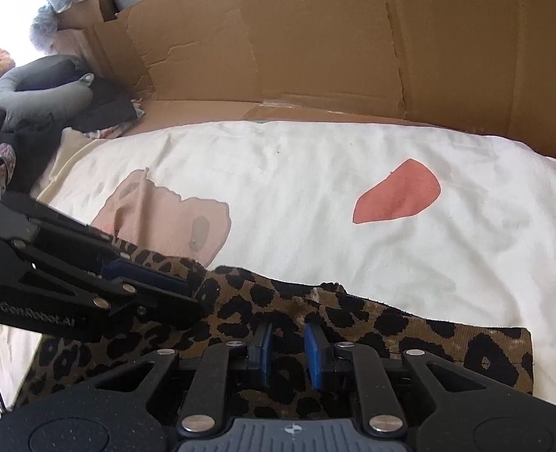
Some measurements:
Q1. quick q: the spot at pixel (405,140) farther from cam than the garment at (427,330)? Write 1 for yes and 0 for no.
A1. 1

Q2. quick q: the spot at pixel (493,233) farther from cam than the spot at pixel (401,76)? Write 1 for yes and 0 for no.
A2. 0

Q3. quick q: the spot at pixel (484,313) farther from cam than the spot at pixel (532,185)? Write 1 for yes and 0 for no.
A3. 0

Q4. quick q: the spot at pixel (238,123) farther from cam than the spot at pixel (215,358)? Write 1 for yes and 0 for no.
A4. 1

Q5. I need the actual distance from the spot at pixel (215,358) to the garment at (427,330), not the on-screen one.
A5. Looks like 9.5 centimetres.

